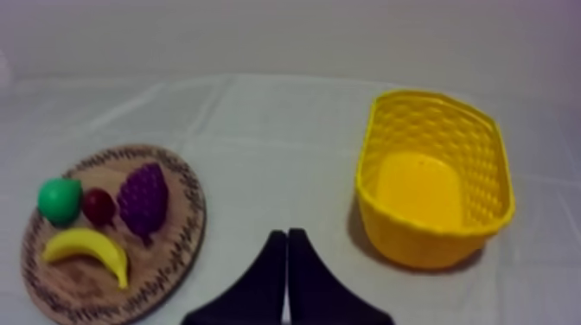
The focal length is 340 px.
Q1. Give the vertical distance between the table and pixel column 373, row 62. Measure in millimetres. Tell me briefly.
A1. Its height is 34 mm.

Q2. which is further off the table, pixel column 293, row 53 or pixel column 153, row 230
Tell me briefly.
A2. It's pixel column 293, row 53.

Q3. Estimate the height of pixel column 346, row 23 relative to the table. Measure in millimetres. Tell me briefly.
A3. Its height is 109 mm.

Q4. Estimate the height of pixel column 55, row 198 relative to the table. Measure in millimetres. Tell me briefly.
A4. Its height is 50 mm.

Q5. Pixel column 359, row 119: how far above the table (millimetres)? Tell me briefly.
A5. It's 0 mm up.

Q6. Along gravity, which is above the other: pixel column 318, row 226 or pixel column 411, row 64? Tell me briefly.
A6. It's pixel column 411, row 64.

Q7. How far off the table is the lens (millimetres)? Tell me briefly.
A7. The camera is at 361 mm.

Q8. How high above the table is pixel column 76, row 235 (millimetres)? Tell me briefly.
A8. It's 38 mm up.

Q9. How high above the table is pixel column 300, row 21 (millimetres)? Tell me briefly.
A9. Its height is 108 mm.

